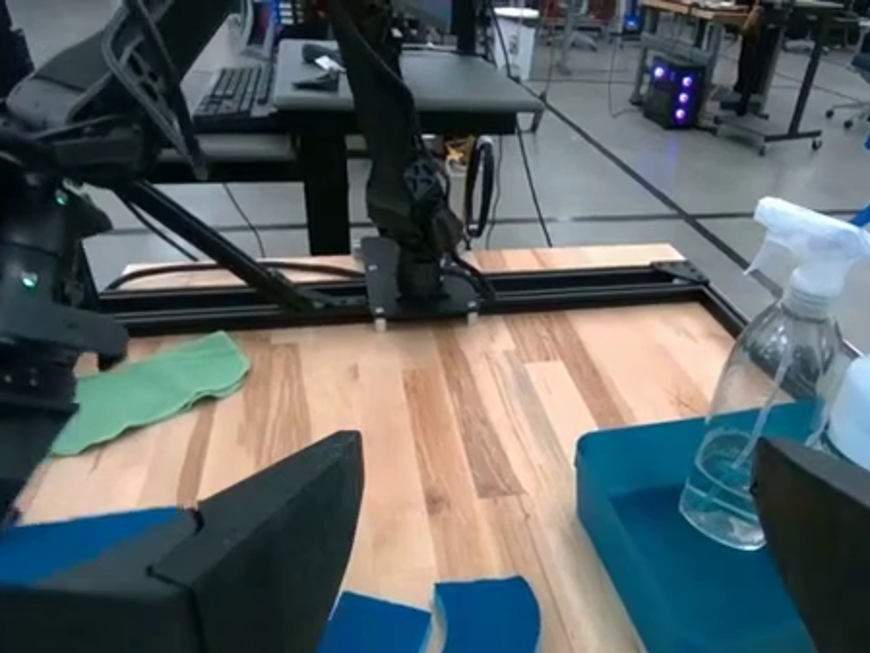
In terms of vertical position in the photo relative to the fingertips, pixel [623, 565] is further down.
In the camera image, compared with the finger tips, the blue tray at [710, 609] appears lower.
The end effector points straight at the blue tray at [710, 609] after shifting 13.6 cm to the right and 27.4 cm down.
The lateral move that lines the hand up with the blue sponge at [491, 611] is 1.9 cm to the left.
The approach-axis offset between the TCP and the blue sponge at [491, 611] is 23.8 cm.
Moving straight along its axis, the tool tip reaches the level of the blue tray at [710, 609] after 25.7 cm.
